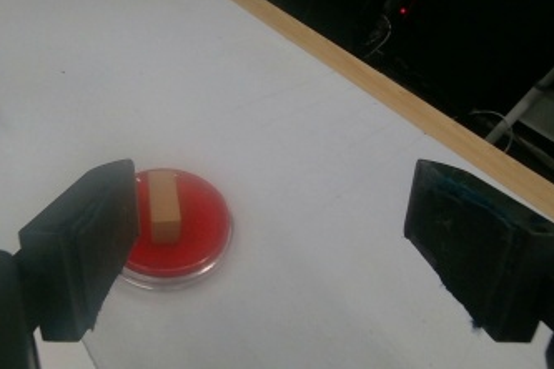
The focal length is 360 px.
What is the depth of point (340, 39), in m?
1.671
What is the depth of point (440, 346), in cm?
20.8
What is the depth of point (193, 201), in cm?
22.6
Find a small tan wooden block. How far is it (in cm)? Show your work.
Position in the image: (165, 206)
Opposite edges: (162, 171), (167, 244)
Size in pixels = sqrt((167 - 162)^2 + (244 - 171)^2) = 73 px
Real size: about 4.0 cm
Distance from the camera = focal length * real size / size in pixels = 360 * 4.0 / 73 = 19.7 cm
